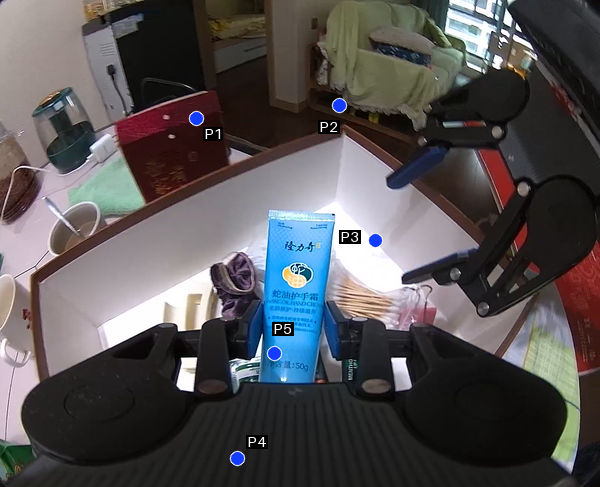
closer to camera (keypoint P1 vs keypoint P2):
keypoint P1
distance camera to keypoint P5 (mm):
138
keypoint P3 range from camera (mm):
322
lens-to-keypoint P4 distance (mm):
37
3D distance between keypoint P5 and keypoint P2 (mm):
2162
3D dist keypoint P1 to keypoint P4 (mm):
264
